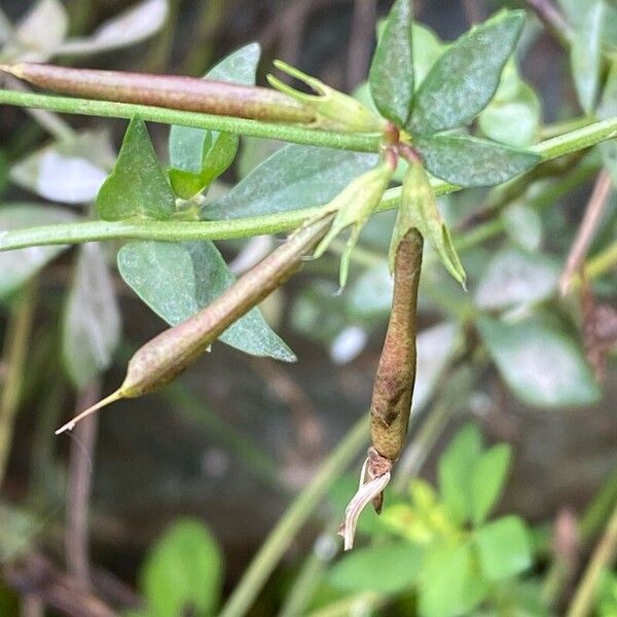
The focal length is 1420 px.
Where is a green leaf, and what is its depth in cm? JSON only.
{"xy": [192, 291], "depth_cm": 12.0}
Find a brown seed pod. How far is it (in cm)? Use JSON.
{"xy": [210, 321], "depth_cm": 10.7}
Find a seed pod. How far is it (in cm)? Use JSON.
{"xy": [391, 386], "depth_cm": 10.8}
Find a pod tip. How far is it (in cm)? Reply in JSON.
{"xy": [89, 410], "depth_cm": 10.6}
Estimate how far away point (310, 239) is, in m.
0.11
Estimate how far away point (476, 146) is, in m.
0.11
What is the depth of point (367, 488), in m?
0.11
